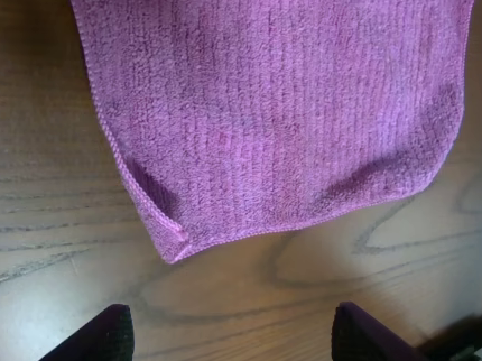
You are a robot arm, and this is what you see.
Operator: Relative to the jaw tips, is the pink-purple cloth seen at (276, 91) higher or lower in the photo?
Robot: Higher.
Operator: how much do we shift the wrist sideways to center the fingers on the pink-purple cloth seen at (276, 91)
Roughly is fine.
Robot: 3 cm to the right.
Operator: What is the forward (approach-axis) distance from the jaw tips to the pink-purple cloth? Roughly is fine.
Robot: 15 cm.
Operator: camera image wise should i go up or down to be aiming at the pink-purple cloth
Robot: Up.
